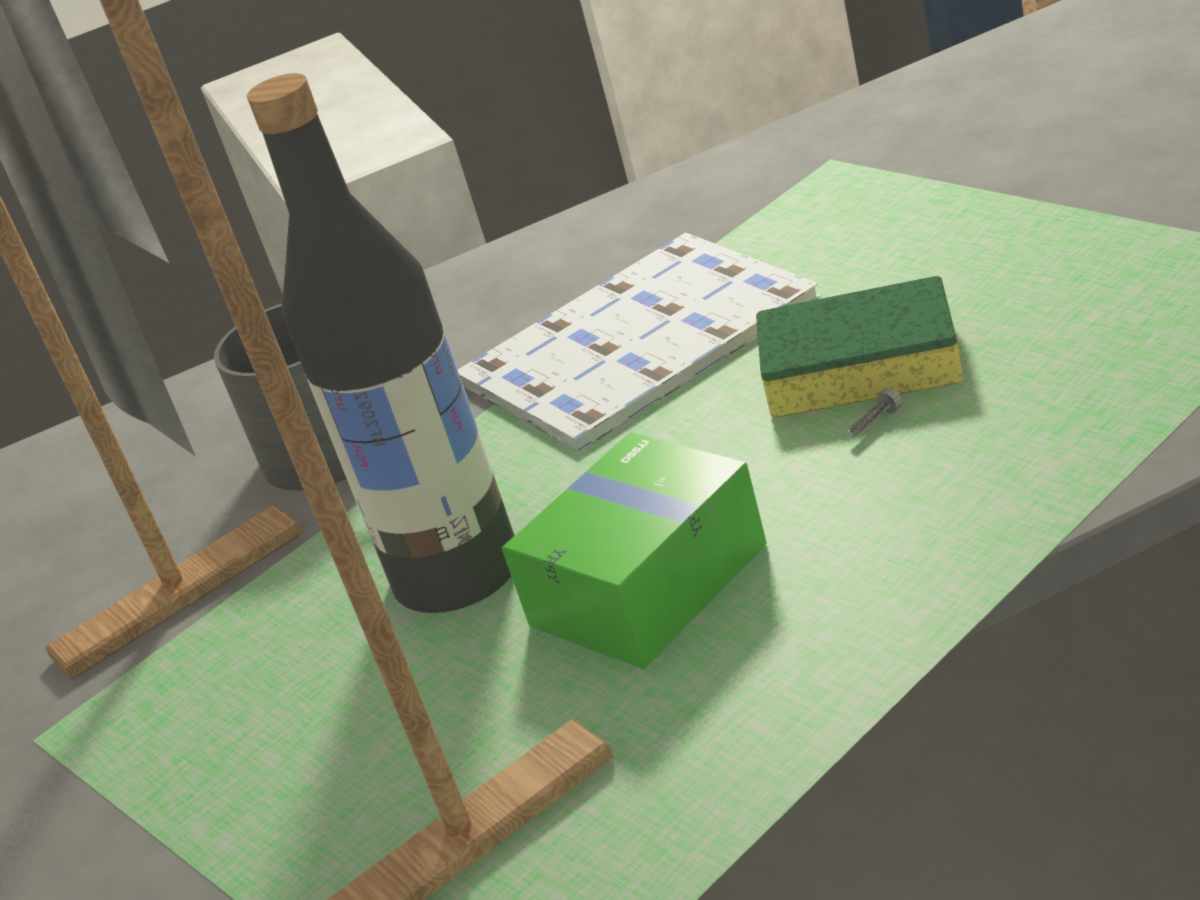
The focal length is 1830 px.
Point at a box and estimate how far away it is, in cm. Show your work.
Pixel: (636, 547)
Edges: (547, 633), (723, 457)
Apparent size = sqrt((723 - 547)**2 + (633 - 457)**2) = 249 px
True size ~ 13.1 cm
Distance from the camera = focal length * true size / apparent size = 1830 * 13.1 / 249 = 96.3 cm
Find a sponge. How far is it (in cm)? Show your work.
Pixel: (857, 346)
Edges: (760, 366), (953, 328)
Apparent size = sqrt((953 - 760)**2 + (366 - 328)**2) = 197 px
True size ~ 11.4 cm
Distance from the camera = focal length * true size / apparent size = 1830 * 11.4 / 197 = 105.9 cm
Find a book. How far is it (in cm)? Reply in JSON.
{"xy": [632, 339], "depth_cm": 118.2}
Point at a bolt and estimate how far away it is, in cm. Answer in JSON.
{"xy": [884, 404], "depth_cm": 105.4}
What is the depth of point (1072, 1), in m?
1.468
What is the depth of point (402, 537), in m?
0.984
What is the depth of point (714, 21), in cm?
301.7
